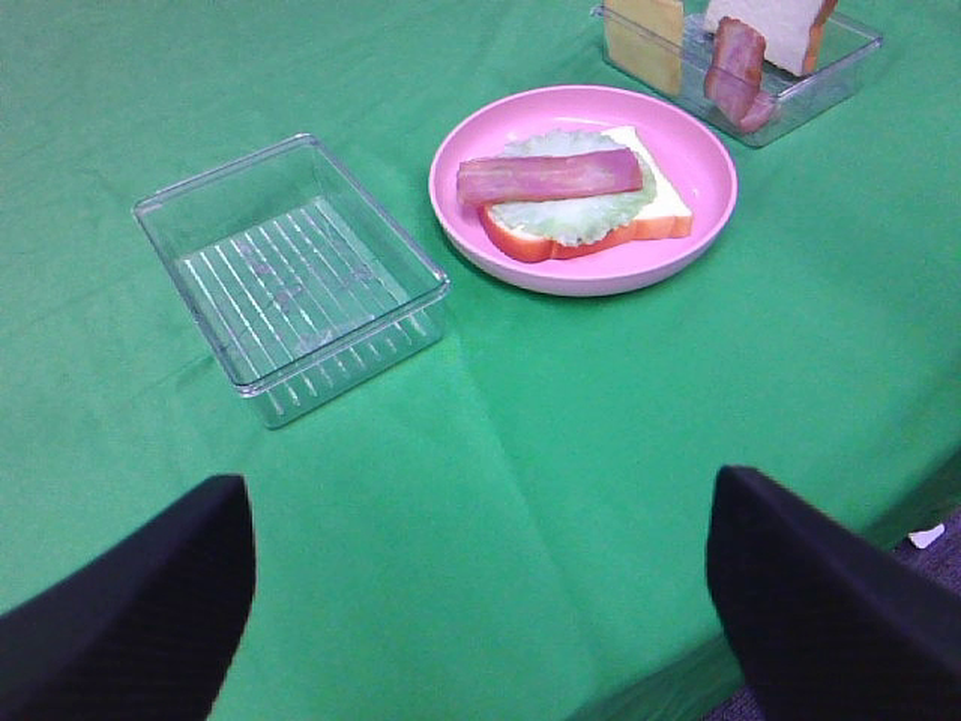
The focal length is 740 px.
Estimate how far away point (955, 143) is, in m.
0.565
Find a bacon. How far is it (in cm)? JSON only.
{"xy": [602, 171], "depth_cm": 50.5}
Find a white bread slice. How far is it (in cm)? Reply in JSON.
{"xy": [789, 23], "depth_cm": 61.1}
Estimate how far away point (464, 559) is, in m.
0.372
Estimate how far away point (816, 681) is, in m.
0.089
